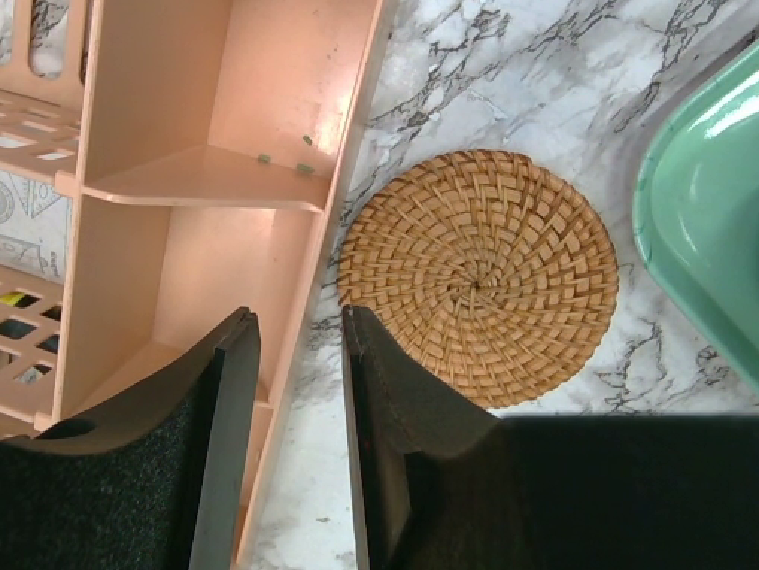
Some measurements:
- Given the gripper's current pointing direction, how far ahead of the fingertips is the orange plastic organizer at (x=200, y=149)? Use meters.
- Around 0.092 m
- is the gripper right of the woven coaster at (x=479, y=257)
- No
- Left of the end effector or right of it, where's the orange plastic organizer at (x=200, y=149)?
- Left
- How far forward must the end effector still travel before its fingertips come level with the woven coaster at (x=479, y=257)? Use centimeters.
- Around 6.0 cm
